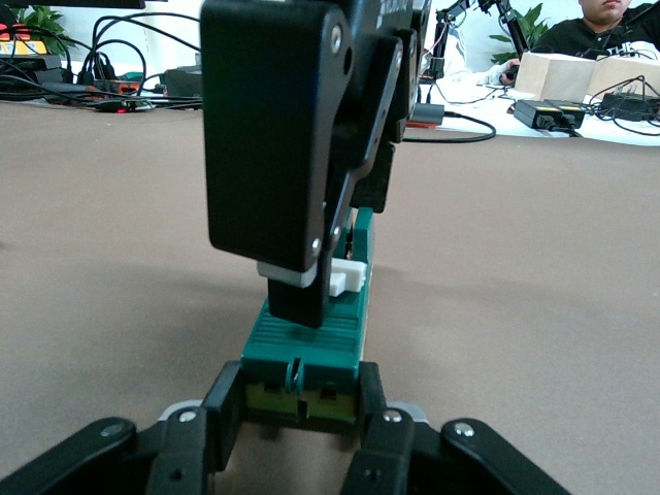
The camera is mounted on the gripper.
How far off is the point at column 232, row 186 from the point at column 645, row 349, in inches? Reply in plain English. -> The actual distance between the point at column 645, row 349 and the point at column 232, row 186 is close to 8.3 inches.
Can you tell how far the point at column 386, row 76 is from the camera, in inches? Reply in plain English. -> Along the camera's viewing axis, the point at column 386, row 76 is 4.7 inches out.
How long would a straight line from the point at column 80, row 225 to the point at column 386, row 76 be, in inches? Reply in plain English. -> Measured in 3D, the distance from the point at column 80, row 225 to the point at column 386, row 76 is 10.4 inches.
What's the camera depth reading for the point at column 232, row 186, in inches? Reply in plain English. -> The camera depth at the point at column 232, row 186 is 4.2 inches.
